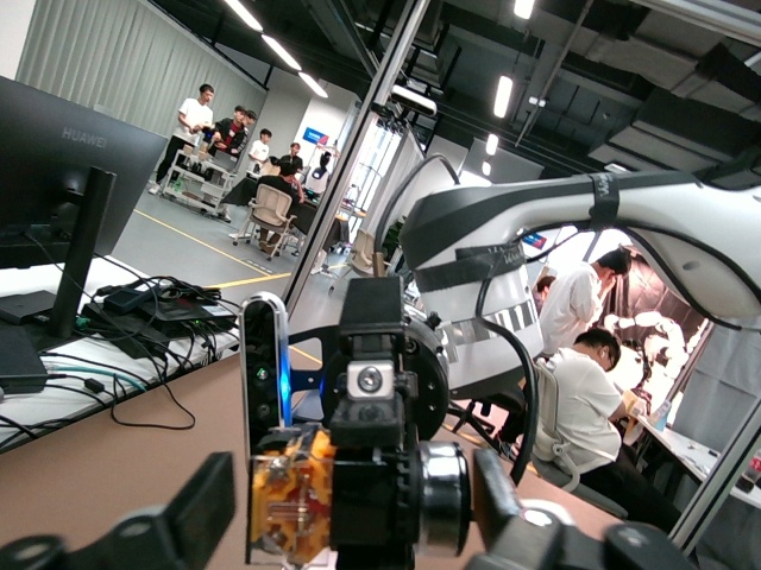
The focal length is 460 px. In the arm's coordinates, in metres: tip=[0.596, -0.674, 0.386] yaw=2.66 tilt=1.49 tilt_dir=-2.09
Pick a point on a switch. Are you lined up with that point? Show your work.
Switch: pixel (289, 498)
Where the gripper would land, going straight down: (355, 464)
Offset right in the image ≈ -0.017 m
Offset up in the image ≈ -0.017 m
Image right, in the arm's axes = (cos(yaw), sin(yaw)) = (cos(2.66), sin(2.66)) = (-0.886, 0.463)
Image up, in the arm's axes = (-sin(yaw), cos(yaw)) = (-0.463, -0.886)
Move = offset right * image right + offset up * image up = -0.017 * (-0.886, 0.463) + (-0.017) * (-0.463, -0.886) = (0.023, 0.007) m
Target = tip + move = (0.596, -0.674) + (0.023, 0.007) = (0.619, -0.667) m
Length of the move = sqrt(0.023^2 + 0.007^2) = 0.024 m
Lined up (within 0.02 m)? 0.024 >= 0.02, so no
